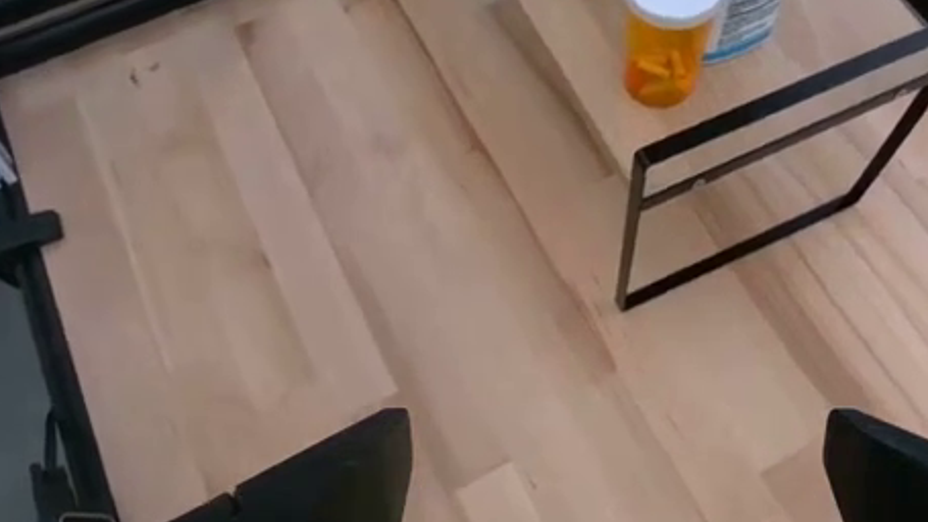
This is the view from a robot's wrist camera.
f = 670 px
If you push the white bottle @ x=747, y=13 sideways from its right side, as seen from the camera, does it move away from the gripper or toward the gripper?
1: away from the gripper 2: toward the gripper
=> 2
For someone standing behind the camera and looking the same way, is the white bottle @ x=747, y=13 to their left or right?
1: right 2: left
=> 1
